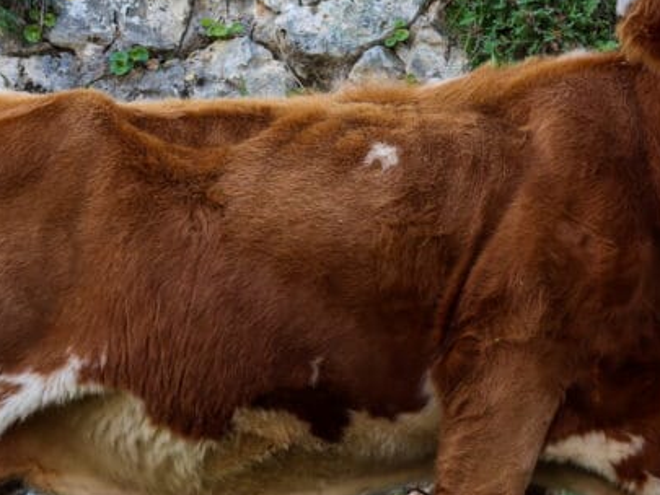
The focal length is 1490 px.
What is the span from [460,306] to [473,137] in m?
0.87

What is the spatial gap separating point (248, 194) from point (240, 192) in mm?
41

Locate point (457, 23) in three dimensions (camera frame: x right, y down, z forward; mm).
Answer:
(915, -1613, 10656)

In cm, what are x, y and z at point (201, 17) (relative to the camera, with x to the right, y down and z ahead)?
(-96, -173, 1105)

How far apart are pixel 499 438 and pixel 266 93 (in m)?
4.48

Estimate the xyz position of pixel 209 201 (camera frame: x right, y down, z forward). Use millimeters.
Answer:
(-586, -226, 7216)

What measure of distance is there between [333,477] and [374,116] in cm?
183

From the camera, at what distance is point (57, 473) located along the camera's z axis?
288 inches

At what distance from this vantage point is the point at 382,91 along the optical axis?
7918 mm

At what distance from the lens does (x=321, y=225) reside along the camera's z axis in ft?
23.5

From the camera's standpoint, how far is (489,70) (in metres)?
7.84

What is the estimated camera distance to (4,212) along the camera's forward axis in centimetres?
706

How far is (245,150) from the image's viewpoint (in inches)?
291

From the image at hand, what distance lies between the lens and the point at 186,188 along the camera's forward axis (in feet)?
23.7

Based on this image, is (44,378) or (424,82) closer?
(44,378)

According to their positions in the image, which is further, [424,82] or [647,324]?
[424,82]

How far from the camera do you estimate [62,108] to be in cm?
734

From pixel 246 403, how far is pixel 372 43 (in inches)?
171

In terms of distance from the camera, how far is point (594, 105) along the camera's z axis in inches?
291

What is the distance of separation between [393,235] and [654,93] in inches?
59.3

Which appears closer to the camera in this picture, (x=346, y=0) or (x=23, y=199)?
(x=23, y=199)
